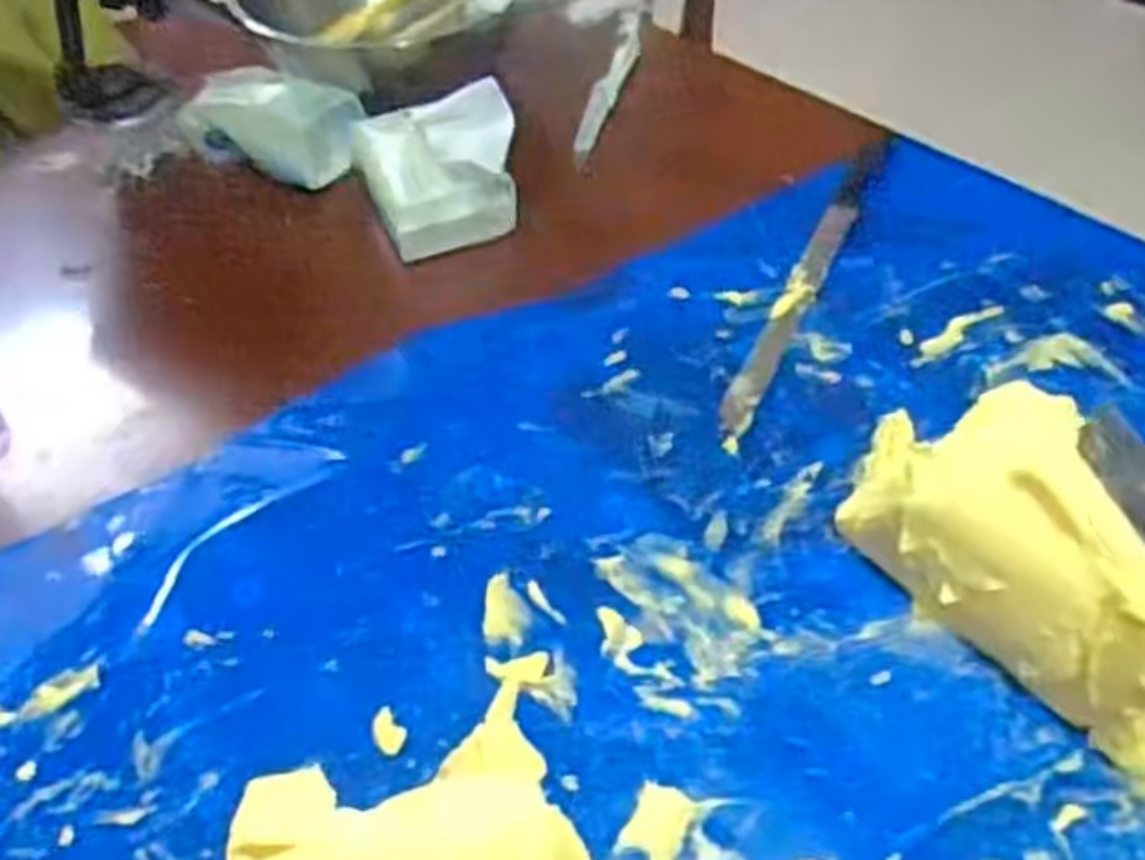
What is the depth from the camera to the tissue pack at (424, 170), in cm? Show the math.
Edges: (357, 170), (514, 114)
True span across the line of sight: about 12.5 cm
Apparent span = sqrt((514 - 357)^2 + (170 - 114)^2) = 167 px
Focal length: about 1140 px
Distance = focal length * true span / apparent span = 1140 * 12.5 / 167 = 85.3 cm
